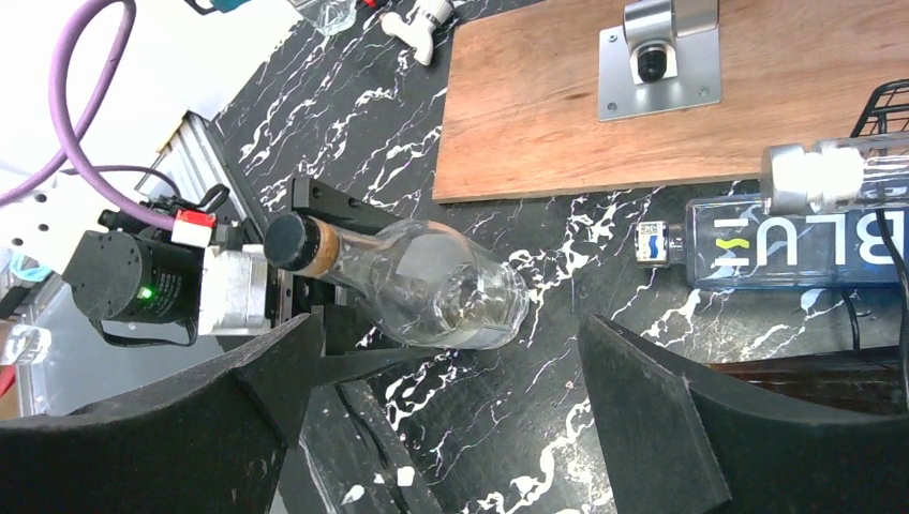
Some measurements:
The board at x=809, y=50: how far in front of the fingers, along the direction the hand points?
272 mm.
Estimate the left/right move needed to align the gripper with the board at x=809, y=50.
Right 282 mm.
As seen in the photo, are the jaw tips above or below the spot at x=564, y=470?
Above.
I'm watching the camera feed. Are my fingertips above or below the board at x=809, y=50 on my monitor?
Below.
